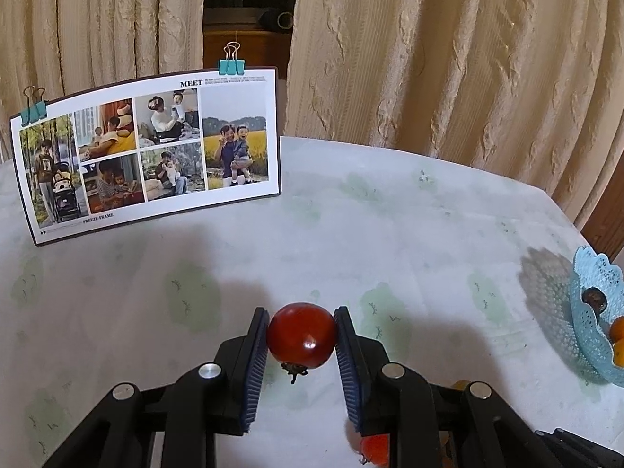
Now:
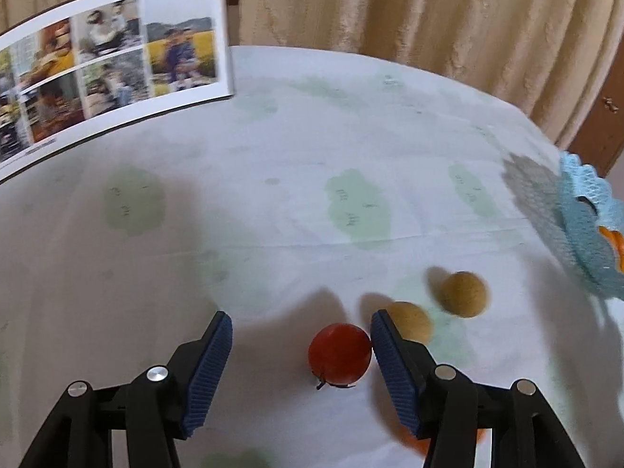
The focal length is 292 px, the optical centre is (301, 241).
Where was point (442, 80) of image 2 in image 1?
[472, 172]
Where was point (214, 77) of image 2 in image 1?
[265, 176]
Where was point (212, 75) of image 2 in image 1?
[263, 173]
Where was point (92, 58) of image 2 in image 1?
[152, 144]
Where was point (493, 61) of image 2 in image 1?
[522, 139]
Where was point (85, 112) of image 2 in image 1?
[144, 195]
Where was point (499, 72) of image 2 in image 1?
[527, 149]
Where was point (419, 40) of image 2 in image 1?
[453, 123]
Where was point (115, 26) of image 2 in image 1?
[174, 116]
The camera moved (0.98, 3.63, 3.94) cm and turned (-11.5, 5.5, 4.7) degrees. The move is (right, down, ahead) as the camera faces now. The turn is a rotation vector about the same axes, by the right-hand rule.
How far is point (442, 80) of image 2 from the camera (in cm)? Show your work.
Match in image 1: (472, 172)
Lens distortion: too large to triangulate
Estimated depth ≈ 38.4 cm
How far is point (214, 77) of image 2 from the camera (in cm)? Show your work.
Match in image 1: (265, 176)
Lens distortion: too large to triangulate
Estimated depth ≈ 25.0 cm
